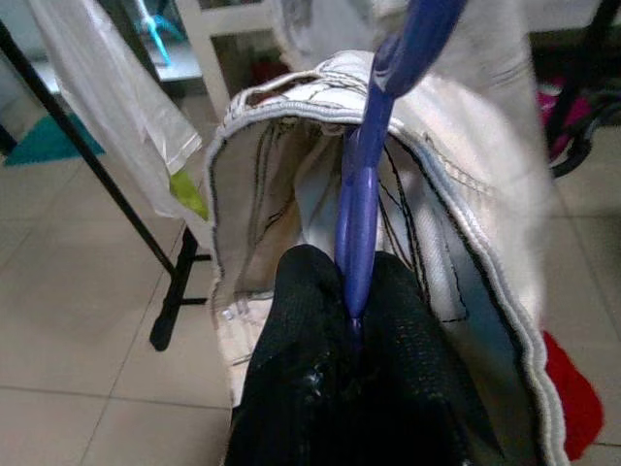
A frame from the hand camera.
Find the distance between the point at (24,400) and the camera. Use cm. Roughly is fine.
approximately 87 cm
Find the distance between the point at (358,297) and the camera. Use cm. Roughly is fine.
approximately 7 cm
Find the distance between the point at (365,349) and the camera. Use cm. Roughly is fine.
approximately 7 cm
Find the distance between the point at (333,301) and the camera. Use cm. Roughly is fine.
approximately 7 cm
Find the distance between the point at (96,99) and the camera. Use cm. Roughly is fine.
approximately 59 cm
Find the distance between the point at (581,212) and the camera. Use cm. Roughly is fine.
approximately 95 cm
Is the gap between the camera and the point at (73,406) smaller than 200 cm? Yes or no?
yes
